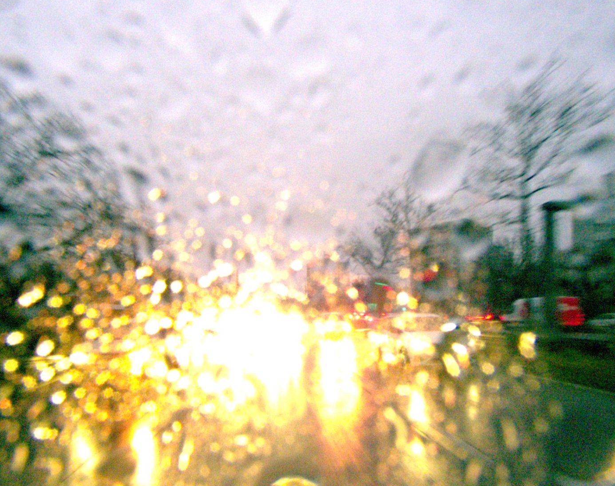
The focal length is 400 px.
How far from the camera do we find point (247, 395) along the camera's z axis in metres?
7.86

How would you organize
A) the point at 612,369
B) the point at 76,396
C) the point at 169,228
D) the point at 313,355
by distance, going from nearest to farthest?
the point at 76,396 → the point at 612,369 → the point at 313,355 → the point at 169,228

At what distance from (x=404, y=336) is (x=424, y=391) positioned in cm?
162

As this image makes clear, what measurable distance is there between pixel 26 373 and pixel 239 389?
5657mm

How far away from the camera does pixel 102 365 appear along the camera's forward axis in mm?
7270

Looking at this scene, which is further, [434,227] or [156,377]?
[434,227]

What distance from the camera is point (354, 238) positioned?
133 ft

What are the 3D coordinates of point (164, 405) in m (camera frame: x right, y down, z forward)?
(-2.84, 3.17, 7.35)

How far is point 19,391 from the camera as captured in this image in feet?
26.8

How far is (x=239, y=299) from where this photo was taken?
67.8 meters

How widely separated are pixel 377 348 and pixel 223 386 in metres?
5.87

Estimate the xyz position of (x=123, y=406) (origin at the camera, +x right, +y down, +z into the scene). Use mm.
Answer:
(-3570, 3121, 7100)

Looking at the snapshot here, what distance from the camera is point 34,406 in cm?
716

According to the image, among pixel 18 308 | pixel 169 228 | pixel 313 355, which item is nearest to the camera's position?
pixel 313 355

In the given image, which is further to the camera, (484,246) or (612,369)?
(484,246)

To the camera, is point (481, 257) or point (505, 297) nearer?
point (481, 257)

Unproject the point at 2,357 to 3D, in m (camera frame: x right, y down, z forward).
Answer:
(-7.95, 2.90, 9.45)

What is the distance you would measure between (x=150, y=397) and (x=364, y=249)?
111 ft

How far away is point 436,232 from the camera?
29683 millimetres

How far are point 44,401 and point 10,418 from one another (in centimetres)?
161

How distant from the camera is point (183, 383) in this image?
9.52 m

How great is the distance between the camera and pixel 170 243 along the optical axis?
3878 cm

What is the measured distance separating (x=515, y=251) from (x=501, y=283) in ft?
22.6
